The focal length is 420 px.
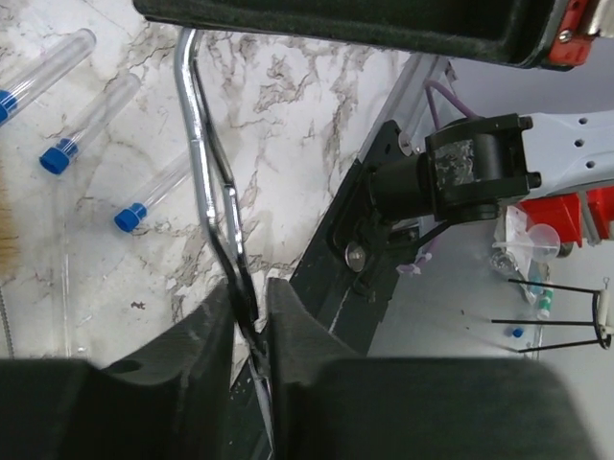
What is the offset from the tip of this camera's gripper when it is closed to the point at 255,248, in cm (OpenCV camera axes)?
(-2.2, -0.6, 17.7)

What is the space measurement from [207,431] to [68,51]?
0.808 ft

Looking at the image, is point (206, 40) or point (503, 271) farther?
point (503, 271)

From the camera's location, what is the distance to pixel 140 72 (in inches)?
10.64

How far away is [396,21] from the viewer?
3.38 inches

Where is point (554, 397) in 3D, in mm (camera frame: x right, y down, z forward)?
(20, 13, 35)

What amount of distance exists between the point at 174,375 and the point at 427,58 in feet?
2.105

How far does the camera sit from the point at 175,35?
29.5 centimetres

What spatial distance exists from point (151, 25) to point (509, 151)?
289mm

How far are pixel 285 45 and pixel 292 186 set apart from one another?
0.441ft

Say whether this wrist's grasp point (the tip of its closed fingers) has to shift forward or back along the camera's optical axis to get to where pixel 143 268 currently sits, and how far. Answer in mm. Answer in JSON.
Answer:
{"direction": "forward", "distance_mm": 106}

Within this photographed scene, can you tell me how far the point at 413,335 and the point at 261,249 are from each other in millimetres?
237

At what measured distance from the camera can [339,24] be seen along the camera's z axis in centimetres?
8.7

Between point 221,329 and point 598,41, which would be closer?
point 221,329

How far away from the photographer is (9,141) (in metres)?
0.207

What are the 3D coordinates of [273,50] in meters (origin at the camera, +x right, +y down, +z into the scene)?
(-0.030, -0.161, 0.372)

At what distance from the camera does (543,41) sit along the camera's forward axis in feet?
0.262

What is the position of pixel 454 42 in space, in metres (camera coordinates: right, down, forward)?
(0.029, -0.038, 0.086)

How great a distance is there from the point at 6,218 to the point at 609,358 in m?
2.097

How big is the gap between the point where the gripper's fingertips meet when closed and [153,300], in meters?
0.135

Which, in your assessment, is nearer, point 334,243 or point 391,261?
point 334,243

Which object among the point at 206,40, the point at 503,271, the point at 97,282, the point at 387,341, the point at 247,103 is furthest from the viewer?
the point at 503,271

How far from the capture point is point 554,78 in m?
0.605

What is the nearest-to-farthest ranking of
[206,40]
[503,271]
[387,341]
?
[206,40] → [387,341] → [503,271]

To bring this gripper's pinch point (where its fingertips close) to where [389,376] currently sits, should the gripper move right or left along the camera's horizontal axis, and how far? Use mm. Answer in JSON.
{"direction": "right", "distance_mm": 26}

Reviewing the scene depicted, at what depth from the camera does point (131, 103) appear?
0.861ft

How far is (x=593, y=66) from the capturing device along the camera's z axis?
57.6cm
